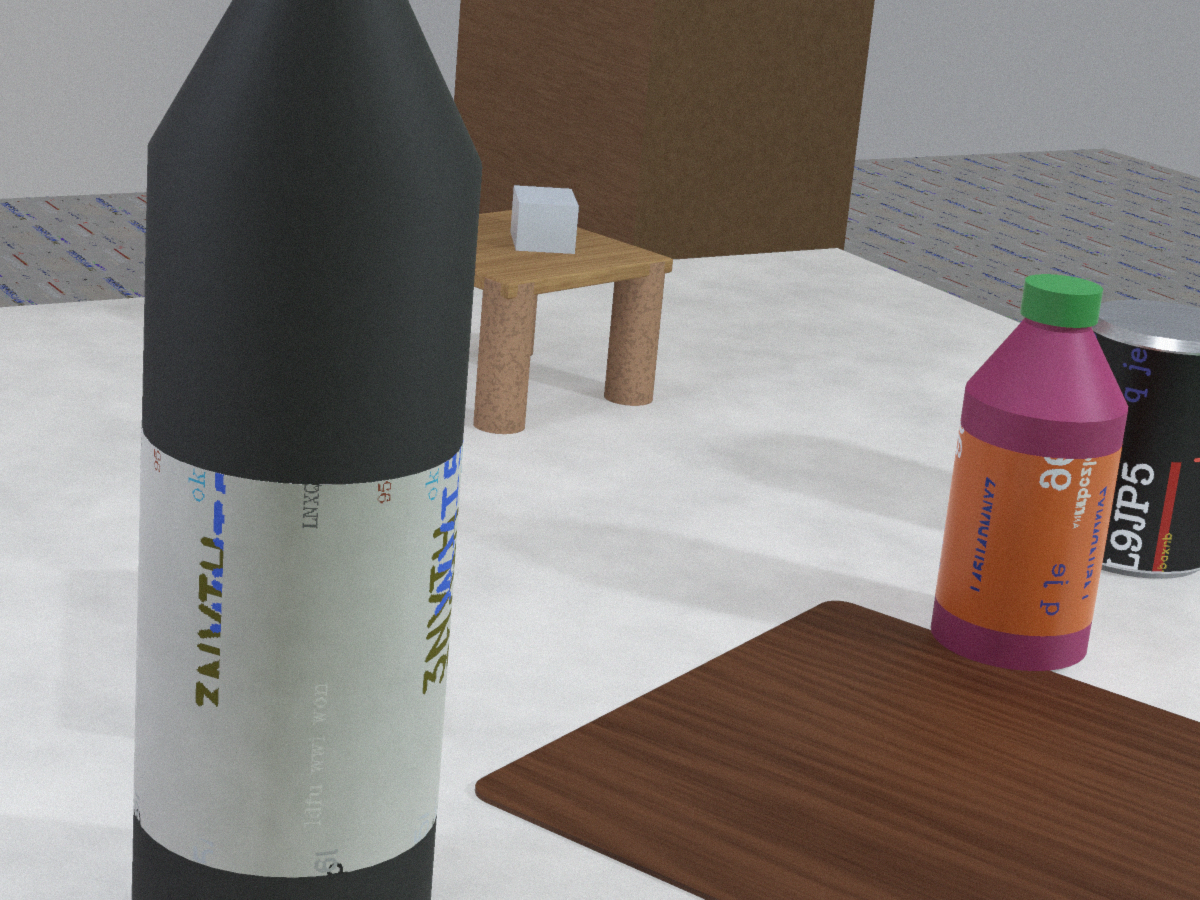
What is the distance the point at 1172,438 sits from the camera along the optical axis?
98.5cm

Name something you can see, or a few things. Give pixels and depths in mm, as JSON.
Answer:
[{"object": "bottle", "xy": [1032, 488], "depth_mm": 873}, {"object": "can", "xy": [1155, 437], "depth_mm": 986}]

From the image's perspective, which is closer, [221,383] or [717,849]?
[221,383]

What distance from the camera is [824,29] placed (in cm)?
389.5

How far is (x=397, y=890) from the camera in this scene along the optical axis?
64.6cm

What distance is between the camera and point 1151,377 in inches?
38.53

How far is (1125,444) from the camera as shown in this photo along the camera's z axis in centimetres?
99.1

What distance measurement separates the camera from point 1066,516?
2.876ft

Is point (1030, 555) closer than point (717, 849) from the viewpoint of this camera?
No

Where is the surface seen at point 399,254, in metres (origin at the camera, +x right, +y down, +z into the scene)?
(-0.051, -0.049, 0.576)

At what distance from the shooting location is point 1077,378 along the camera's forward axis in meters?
0.868

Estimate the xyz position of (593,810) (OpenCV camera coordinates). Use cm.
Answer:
(-0.2, 12.0, 75.6)

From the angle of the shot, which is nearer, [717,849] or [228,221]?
[228,221]

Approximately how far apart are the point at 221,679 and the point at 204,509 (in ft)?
0.156

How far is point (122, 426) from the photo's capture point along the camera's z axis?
1085mm

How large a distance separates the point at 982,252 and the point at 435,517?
16.436 ft

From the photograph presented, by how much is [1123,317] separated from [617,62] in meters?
2.875

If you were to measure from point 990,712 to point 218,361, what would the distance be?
15.30 inches
